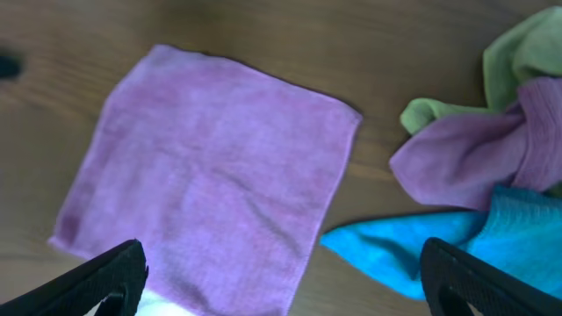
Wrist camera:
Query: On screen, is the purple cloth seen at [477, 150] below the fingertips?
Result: No.
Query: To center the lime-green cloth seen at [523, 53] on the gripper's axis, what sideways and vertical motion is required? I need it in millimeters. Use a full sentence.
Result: To center the lime-green cloth seen at [523, 53] on the tool axis, the gripper moves 266mm to the right and 45mm up.
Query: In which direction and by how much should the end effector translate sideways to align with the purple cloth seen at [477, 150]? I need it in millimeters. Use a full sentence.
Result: The off-center distance of the purple cloth seen at [477, 150] from the gripper centerline is 202mm to the right.
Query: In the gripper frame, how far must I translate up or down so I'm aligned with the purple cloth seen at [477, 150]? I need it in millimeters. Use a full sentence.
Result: The up/down move of the end effector in its own frame that lines it up with the purple cloth seen at [477, 150] is 43mm down.
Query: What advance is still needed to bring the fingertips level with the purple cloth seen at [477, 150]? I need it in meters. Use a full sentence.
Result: Projected onto the approach axis, the distance from the fingertips to the purple cloth seen at [477, 150] comes to 0.195m.
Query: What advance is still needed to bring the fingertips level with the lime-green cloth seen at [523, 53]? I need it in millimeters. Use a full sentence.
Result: The approach-axis offset between the TCP and the lime-green cloth seen at [523, 53] is 257mm.
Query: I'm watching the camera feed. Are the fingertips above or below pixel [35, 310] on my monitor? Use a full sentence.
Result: The fingertips appear above pixel [35, 310] in the photo.
